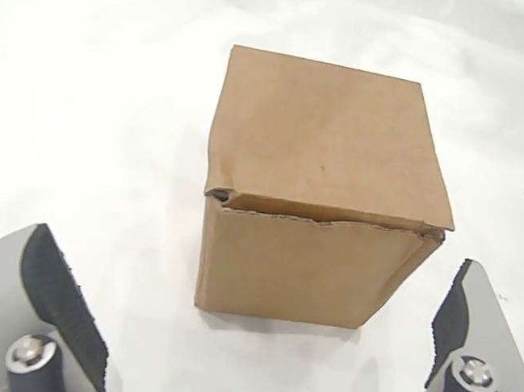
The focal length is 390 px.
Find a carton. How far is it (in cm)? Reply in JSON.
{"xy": [323, 192], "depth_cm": 11.6}
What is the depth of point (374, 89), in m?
0.14
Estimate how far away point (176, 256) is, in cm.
19.7
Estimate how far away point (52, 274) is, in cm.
9.6
